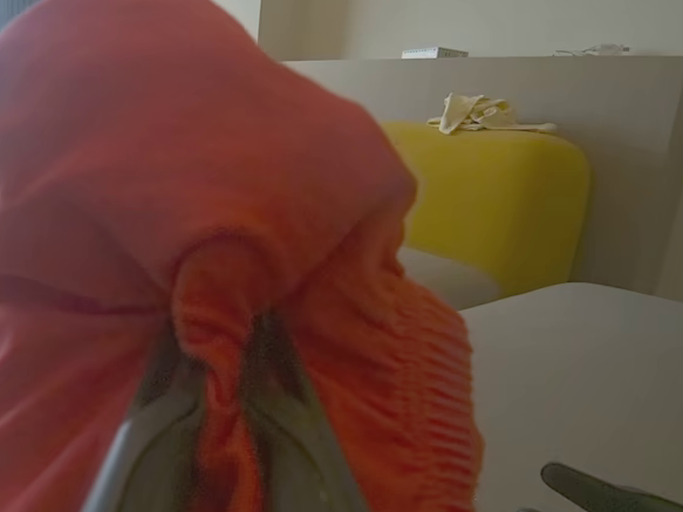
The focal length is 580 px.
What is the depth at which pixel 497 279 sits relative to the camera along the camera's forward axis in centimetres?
137.2

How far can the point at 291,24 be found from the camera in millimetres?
2333

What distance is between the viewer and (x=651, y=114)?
1.442 m

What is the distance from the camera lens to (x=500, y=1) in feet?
6.348

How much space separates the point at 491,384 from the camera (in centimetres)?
69.0

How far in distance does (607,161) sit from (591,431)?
3.452 ft

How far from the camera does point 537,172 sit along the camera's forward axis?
1.341 m

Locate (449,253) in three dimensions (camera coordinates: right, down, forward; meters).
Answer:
(0.251, -0.007, 1.450)

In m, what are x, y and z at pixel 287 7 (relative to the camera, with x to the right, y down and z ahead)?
(-0.217, -0.999, 2.295)

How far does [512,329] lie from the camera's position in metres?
0.879

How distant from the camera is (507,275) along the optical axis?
138.1 centimetres

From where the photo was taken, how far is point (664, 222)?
1545 mm

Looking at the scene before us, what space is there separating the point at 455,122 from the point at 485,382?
940 millimetres

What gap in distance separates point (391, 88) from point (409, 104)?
0.286 ft

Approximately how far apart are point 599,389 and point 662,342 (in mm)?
255

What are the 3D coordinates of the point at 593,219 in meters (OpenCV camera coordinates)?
(0.615, -0.091, 1.547)
